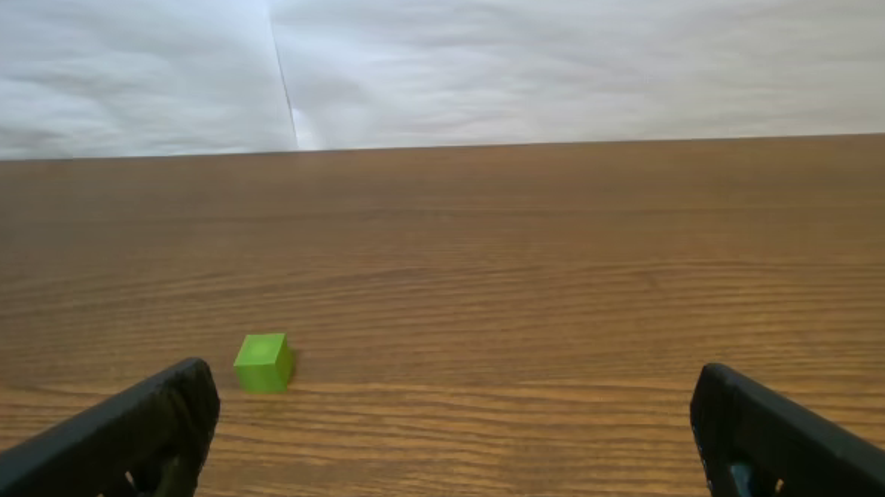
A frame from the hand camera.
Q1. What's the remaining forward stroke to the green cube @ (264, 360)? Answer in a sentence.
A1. The approach-axis offset between the TCP and the green cube @ (264, 360) is 15.8 cm.

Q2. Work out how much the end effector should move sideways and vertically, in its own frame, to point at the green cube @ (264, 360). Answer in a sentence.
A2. To center the green cube @ (264, 360) on the tool axis, the gripper moves 12.2 cm left and 14.0 cm down.

